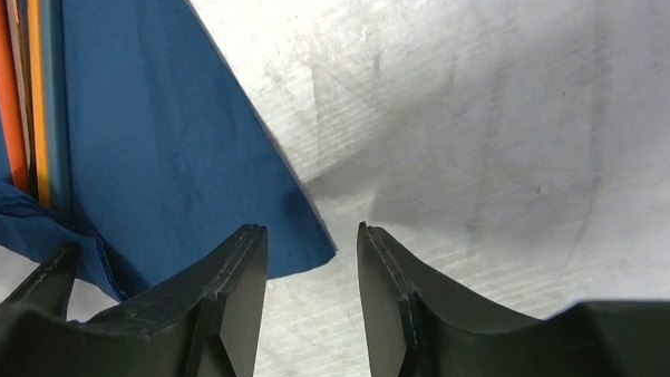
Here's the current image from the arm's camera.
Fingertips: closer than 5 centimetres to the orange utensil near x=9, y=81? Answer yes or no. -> No.
